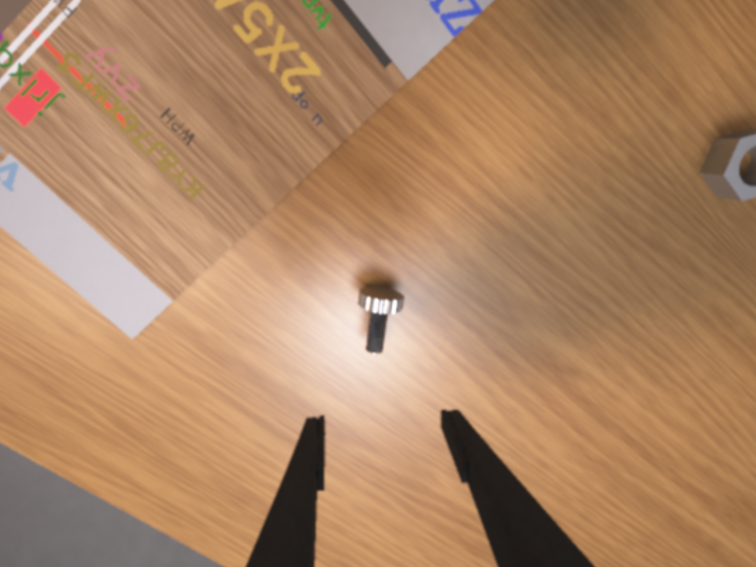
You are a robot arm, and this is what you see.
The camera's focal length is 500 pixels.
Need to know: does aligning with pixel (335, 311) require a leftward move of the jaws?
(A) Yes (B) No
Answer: (A)
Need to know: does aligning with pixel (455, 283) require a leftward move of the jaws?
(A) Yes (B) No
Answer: (B)
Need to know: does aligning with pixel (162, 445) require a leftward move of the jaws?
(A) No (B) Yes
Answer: (B)
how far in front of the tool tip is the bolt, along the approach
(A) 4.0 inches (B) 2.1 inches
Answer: (B)
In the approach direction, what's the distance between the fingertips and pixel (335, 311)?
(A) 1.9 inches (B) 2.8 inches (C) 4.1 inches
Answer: (B)
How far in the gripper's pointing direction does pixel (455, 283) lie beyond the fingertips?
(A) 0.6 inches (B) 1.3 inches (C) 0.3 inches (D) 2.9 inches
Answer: (D)
